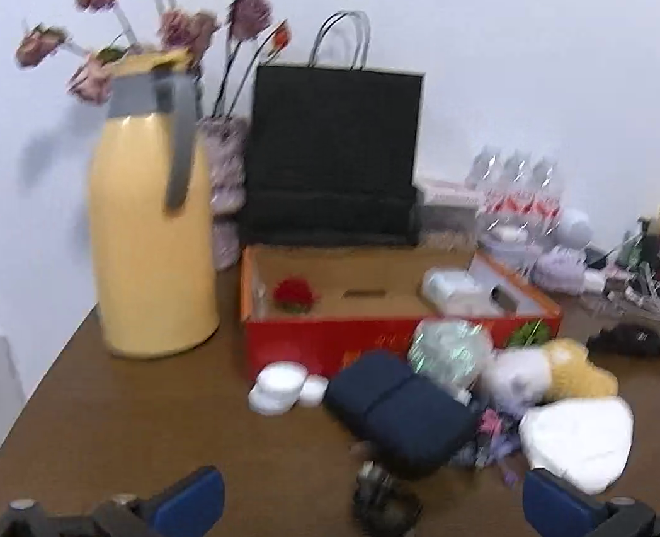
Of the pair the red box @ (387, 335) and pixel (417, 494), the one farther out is the red box @ (387, 335).
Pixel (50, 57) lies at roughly 69.6 cm from the camera.
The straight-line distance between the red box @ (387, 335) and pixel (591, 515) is 35.0 cm.
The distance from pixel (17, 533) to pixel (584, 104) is 101.2 cm.
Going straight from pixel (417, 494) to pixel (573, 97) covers 82.9 cm.
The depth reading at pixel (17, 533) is 6.9 cm.
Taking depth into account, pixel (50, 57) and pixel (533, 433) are 93.8 cm apart.
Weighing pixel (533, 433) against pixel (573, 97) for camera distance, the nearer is pixel (533, 433).
